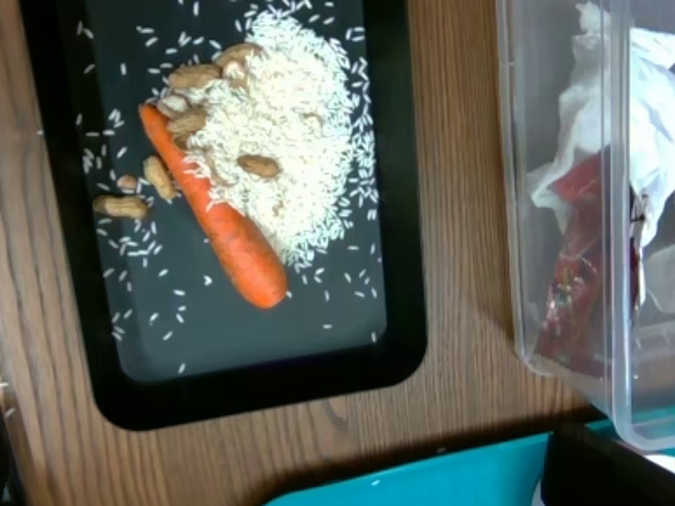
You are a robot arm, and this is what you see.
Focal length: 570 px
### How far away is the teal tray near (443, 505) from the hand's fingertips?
~13.8 inches

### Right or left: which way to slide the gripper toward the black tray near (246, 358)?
left

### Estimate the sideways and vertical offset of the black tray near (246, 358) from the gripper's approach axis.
left 0.7 inches, down 5.6 inches

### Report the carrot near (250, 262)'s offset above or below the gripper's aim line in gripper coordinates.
down 2.9 inches

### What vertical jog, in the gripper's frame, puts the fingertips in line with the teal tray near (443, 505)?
down 10.3 inches

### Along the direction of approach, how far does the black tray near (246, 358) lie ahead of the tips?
~8.3 inches

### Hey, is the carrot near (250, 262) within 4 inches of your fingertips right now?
no

